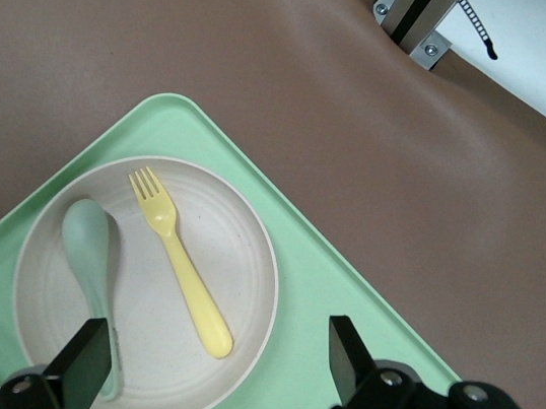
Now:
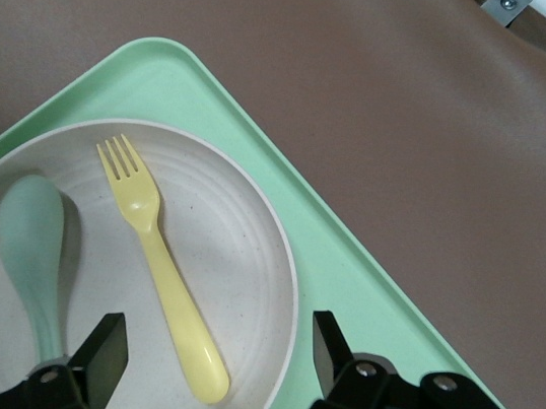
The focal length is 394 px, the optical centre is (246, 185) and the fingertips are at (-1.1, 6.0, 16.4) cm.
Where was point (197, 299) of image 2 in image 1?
[206, 283]
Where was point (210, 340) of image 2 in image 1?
[217, 312]
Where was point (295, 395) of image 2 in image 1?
[283, 348]
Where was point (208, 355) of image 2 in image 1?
[216, 323]
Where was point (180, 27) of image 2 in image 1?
[182, 82]
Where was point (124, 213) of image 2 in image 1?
[150, 223]
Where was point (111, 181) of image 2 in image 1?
[139, 200]
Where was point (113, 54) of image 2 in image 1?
[136, 107]
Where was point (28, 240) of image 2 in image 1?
[85, 245]
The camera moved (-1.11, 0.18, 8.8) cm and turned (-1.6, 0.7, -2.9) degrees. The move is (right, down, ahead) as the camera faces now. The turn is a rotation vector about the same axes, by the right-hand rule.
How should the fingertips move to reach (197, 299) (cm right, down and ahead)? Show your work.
Same point in image 1: (206, 283)
Lens distortion: small
Without the rotation = (206, 283) rotated by (1.6, -0.7, 2.9) degrees = (197, 269)
Parallax in y = 269 - 299 = -30 px
Pixels from centre = 269 - 185 = 84 px
Depth = (focal length * move down - pixels from centre * move ahead) / parallax = (394 * 0.18 - 84 * 8.8) / (-30) = (70.92 - 739.2) / (-30) = -668.28 / (-30) = 22.3 cm
Right of the camera = (x - centre x) * depth / focal length = (197 - 246) * 22.3 / 394 = -2.8 cm
Down from the camera = (y - centre y) * depth / focal length = (299 - 185) * 22.3 / 394 = 6.5 cm
Offset = (right, down, depth) - fingertips = (-2.8, 6.5, 22.3) - (-1.1, 6.0, 16.4) = (-1.7, 0.5, 5.9) cm
Between the fingers? no
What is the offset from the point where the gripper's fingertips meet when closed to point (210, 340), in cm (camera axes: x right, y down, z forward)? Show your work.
Same point in image 1: (217, 312)
Lens distortion: small
Without the rotation = (217, 312) rotated by (1.6, -0.7, 2.9) degrees = (206, 298)
Parallax in y = 298 - 340 = -42 px
Pixels from centre = 298 - 185 = 113 px
Depth = (focal length * move down - pixels from centre * move ahead) / parallax = (394 * 0.18 - 113 * 8.8) / (-42) = (70.92 - 994.4) / (-42) = -923.48 / (-42) = 22.0 cm
Right of the camera = (x - centre x) * depth / focal length = (210 - 246) * 22.0 / 394 = -2.0 cm
Down from the camera = (y - centre y) * depth / focal length = (340 - 185) * 22.0 / 394 = 8.7 cm
Offset = (right, down, depth) - fingertips = (-2.0, 8.7, 22.0) - (-1.1, 6.0, 16.4) = (-0.9, 2.7, 5.6) cm
Between the fingers? no
